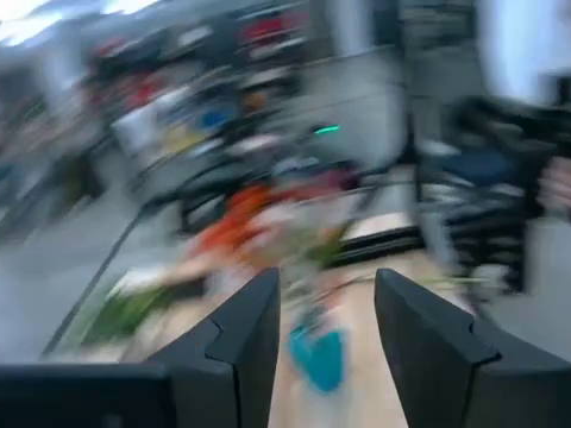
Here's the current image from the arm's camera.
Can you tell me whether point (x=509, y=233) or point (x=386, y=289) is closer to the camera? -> point (x=386, y=289)
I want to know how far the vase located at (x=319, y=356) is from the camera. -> ~55.2 cm
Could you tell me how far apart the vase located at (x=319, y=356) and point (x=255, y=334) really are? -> ~51.9 cm
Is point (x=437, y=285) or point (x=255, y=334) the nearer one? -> point (x=255, y=334)
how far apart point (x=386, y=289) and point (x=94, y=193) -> ~414.5 cm
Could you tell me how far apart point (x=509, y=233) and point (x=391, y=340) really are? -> ~91.1 cm
